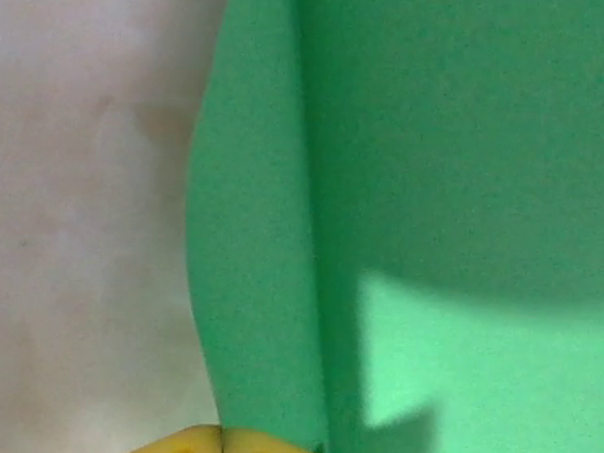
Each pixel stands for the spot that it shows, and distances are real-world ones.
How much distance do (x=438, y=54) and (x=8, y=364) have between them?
0.086 metres

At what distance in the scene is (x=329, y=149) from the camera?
11.4 centimetres

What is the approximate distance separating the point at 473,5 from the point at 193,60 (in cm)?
4.7

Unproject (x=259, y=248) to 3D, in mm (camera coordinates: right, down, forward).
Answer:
(-7, 4, 104)

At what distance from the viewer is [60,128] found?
9.5 cm

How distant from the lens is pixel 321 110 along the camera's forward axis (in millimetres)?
113

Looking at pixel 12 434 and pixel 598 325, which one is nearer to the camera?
pixel 12 434

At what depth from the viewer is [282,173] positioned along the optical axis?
10.8cm

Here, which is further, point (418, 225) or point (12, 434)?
point (418, 225)

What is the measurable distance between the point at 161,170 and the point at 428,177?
0.151 feet

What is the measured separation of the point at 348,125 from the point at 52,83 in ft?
0.164

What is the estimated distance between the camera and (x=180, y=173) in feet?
0.350

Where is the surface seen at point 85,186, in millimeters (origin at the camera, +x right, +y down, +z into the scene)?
(-34, -6, 98)

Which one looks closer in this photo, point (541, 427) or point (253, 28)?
point (253, 28)

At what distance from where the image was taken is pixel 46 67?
93mm

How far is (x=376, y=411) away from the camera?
4.74 inches

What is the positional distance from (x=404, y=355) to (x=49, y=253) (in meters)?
0.065

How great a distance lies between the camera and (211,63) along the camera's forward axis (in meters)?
0.108

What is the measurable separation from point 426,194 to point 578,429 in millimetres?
56

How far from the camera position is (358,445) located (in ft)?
0.397

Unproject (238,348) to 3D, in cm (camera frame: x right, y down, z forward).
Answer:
(-1.0, 2.0, 10.1)
